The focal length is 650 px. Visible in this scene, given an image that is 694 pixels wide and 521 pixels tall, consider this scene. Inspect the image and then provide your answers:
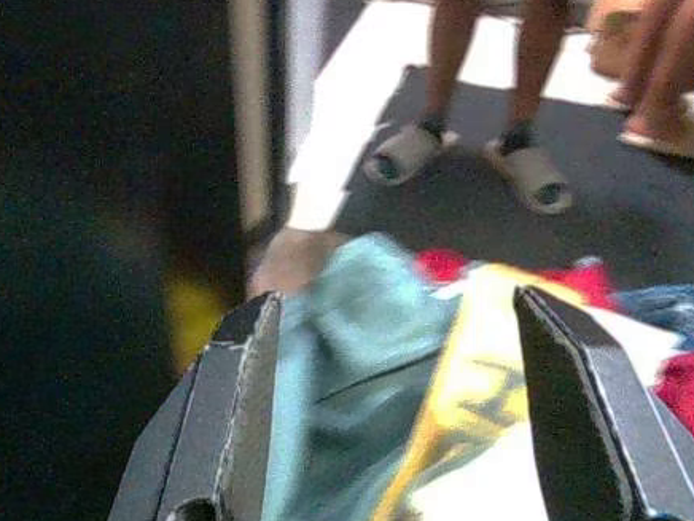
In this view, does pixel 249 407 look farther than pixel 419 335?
No

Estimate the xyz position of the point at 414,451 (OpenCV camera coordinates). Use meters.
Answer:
(0.019, 0.056, 0.192)

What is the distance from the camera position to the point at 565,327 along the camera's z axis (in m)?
0.095

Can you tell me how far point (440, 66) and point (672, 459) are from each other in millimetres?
1322

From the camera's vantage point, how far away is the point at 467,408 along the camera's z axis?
188 mm

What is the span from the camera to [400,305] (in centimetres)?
24.1

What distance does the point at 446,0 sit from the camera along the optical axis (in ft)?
4.045

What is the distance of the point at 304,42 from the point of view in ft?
3.716

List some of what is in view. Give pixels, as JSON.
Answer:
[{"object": "yellow printed band", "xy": [462, 400]}]

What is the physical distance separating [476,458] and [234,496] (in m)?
0.154

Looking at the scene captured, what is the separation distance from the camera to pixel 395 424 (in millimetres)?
223

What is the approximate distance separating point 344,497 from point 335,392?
3.8 centimetres

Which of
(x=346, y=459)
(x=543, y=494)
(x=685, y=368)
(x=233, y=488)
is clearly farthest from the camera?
(x=685, y=368)

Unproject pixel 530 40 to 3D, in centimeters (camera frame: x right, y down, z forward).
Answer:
(35.8, -42.9, 126.9)

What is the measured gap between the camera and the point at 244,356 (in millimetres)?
87

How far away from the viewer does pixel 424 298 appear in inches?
9.44
